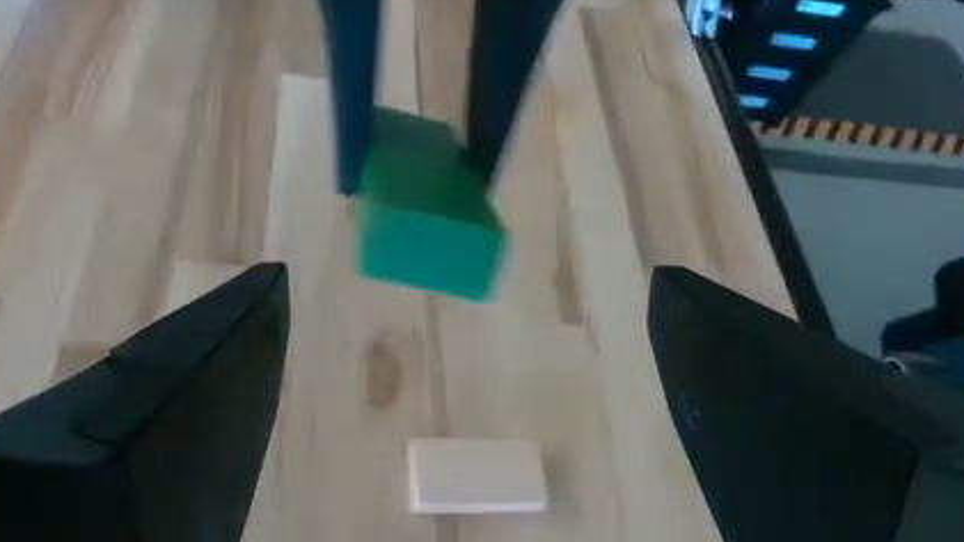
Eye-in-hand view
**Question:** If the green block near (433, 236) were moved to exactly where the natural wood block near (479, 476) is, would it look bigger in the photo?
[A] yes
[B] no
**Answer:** [B]

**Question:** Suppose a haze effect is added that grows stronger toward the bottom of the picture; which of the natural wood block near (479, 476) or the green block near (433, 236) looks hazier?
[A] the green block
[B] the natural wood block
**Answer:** [B]

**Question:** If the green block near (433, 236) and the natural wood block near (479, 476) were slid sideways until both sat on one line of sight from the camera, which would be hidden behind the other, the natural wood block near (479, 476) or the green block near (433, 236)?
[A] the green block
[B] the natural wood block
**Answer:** [B]

